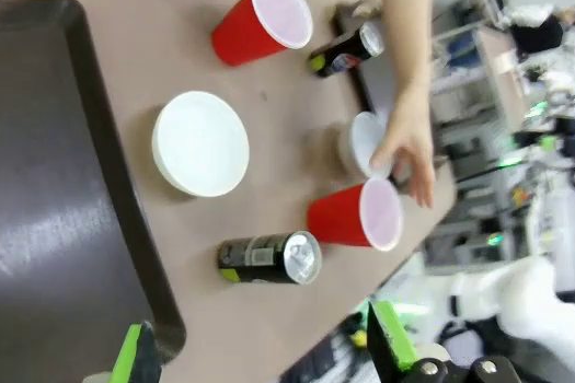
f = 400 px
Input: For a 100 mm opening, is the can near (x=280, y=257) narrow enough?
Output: Yes
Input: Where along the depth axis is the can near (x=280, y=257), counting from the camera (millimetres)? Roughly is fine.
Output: 383
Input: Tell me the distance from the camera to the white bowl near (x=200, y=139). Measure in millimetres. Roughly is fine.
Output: 439
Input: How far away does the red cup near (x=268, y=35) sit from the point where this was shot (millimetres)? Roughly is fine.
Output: 447
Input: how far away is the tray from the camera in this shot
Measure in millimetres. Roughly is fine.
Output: 311
